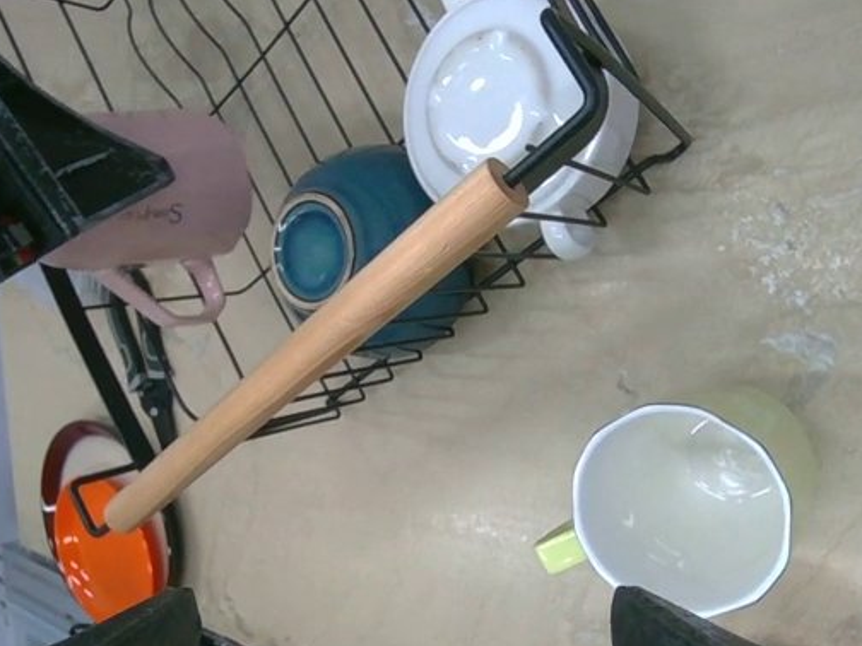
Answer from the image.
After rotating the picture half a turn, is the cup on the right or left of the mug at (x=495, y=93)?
left

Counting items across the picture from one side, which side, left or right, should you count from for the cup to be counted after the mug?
left

